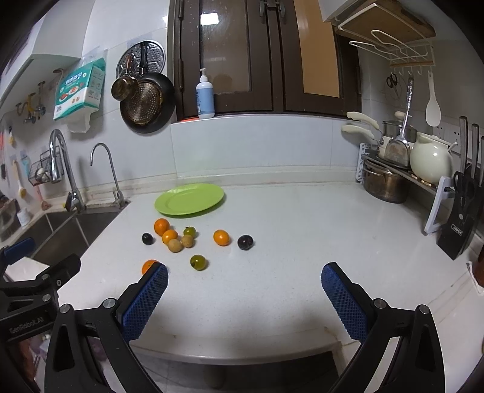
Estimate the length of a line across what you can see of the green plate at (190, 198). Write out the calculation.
Actual size: about 21.9 cm
Opposite edges: (154, 207), (223, 190)
Size in the image = sqrt((223 - 154)^2 + (207 - 190)^2) = 71 px
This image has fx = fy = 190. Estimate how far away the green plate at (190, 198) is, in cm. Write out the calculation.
Distance = focal length * actual size / size in the image = 190 * 21.9 / 71 = 58.6 cm
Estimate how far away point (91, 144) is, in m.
0.567
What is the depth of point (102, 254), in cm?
34.1
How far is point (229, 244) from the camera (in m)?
0.381
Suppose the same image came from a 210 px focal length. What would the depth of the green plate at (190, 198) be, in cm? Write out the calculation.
Distance = focal length * actual size / size in the image = 210 * 21.9 / 71 = 64.8 cm
